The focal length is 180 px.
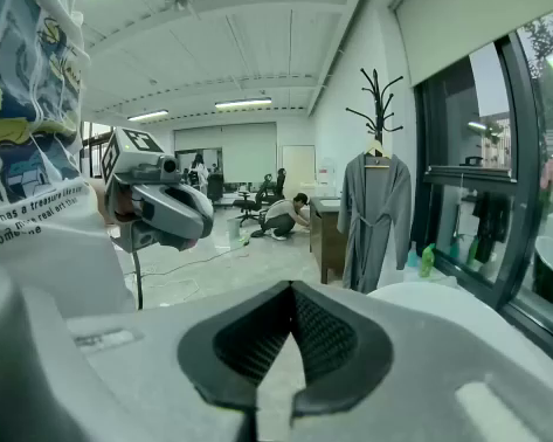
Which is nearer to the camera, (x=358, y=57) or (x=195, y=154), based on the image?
(x=358, y=57)

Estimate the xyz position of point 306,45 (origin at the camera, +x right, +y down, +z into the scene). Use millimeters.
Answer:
(374, -2401, 1682)

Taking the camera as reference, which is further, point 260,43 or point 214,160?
point 214,160

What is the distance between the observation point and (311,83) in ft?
8.852

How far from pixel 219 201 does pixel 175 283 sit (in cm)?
339.6

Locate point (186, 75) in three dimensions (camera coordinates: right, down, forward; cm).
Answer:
(-168.1, -249.7, 233.2)

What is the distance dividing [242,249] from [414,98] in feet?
8.395

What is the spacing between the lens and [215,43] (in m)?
1.596

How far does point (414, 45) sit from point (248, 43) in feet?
6.824

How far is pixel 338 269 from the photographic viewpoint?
63.92 inches

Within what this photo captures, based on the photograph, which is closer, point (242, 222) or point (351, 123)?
point (351, 123)

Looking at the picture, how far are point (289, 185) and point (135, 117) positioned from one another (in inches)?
163.33

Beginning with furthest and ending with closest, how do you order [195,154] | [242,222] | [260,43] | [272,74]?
[195,154] → [242,222] → [272,74] → [260,43]

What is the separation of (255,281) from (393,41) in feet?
8.130

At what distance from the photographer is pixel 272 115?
13.331ft

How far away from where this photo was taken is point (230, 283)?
1.755 m

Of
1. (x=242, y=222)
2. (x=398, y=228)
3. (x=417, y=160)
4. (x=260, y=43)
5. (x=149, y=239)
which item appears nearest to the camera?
(x=149, y=239)

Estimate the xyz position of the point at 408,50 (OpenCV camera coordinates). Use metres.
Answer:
(0.972, -1.232, 0.720)

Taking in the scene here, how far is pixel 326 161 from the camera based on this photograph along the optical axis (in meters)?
2.580

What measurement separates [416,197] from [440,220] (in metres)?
0.324

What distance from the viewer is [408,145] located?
989 mm

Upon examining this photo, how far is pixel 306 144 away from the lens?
13.677ft

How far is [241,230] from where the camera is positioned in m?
3.211
